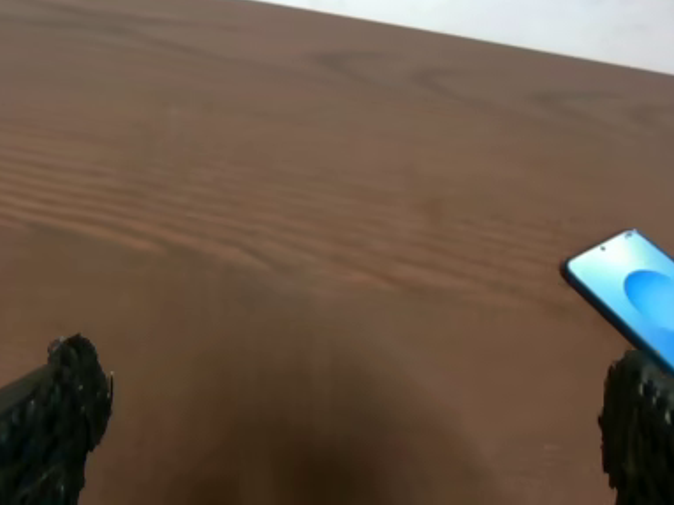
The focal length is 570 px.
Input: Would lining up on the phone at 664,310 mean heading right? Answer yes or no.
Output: Yes
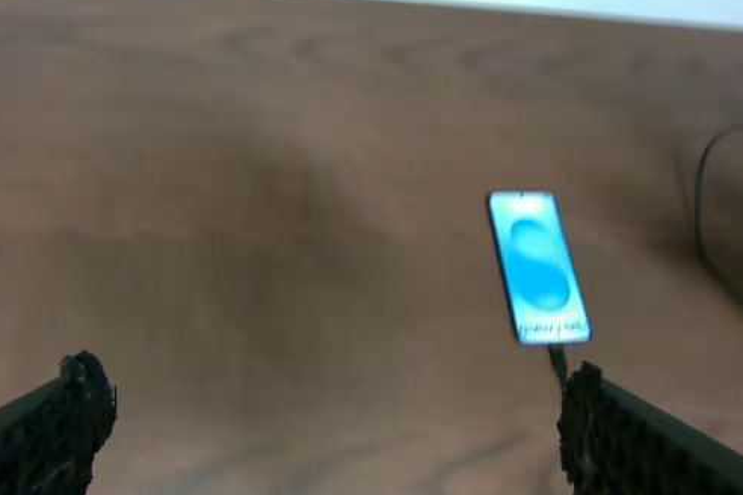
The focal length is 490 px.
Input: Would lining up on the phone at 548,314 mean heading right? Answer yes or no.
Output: Yes
